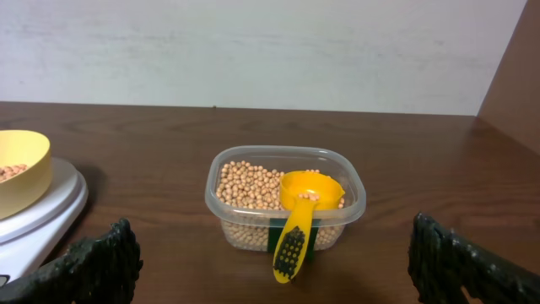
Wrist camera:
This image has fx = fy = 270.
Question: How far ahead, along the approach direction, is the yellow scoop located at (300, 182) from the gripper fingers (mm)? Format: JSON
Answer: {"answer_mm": 192}

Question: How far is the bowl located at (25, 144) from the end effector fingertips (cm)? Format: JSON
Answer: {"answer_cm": 35.0}

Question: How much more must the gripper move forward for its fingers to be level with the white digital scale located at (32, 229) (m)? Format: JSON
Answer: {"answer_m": 0.136}

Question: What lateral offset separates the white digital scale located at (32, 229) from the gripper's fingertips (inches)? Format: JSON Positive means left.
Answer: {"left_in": 9.1}

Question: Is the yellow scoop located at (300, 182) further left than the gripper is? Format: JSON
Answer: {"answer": false}

